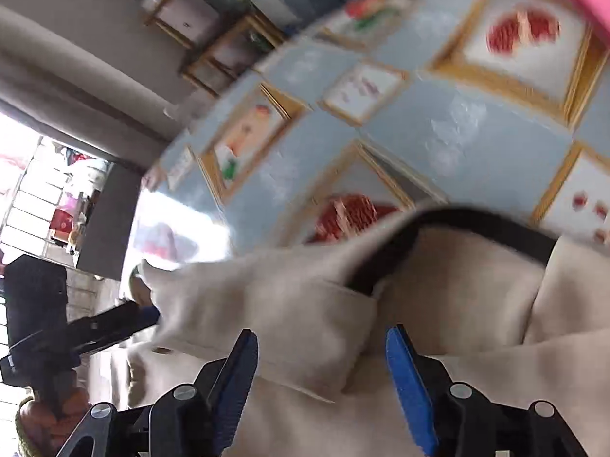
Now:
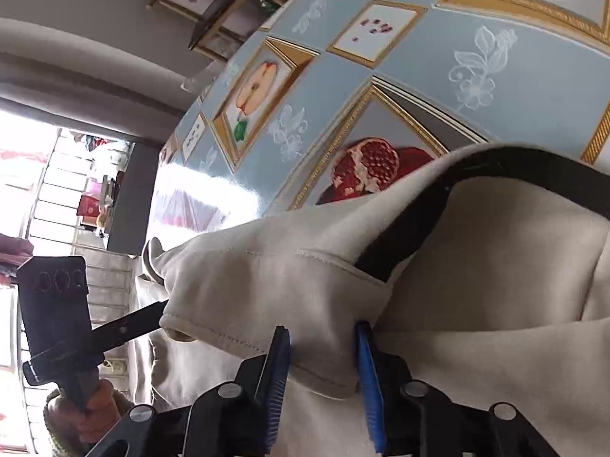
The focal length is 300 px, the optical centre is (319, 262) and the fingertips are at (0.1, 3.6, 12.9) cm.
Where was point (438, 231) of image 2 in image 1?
[409, 262]
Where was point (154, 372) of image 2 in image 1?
[131, 393]
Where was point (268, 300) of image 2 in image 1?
[263, 320]
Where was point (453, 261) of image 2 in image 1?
[417, 298]
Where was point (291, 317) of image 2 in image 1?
[285, 333]
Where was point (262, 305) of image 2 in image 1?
[257, 323]
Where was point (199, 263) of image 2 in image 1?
[195, 287]
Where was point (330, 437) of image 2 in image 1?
[313, 447]
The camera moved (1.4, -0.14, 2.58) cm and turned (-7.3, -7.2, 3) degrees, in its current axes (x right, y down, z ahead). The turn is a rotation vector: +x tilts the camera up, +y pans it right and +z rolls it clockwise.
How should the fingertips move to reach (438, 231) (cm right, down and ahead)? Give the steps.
In image 1: (409, 262)
Lens distortion: too large to triangulate
Estimated depth ≈ 11.8 cm
Right of the camera ≈ 4.9 cm
Down from the camera ≈ -1.3 cm
Offset = (right, down, depth) - fingertips = (4.9, -1.3, 11.8) - (0.1, 3.6, 12.9) = (4.8, -4.9, -1.1) cm
Would the fingertips close on that exact spot? no
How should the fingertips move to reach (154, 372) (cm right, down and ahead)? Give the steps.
In image 1: (131, 393)
Lens distortion: too large to triangulate
Estimated depth ≈ 27.7 cm
Right of the camera ≈ -18.2 cm
Down from the camera ≈ 12.2 cm
Offset = (right, down, depth) - fingertips = (-18.2, 12.2, 27.7) - (0.1, 3.6, 12.9) = (-18.3, 8.6, 14.8) cm
Would the fingertips close on that exact spot? no
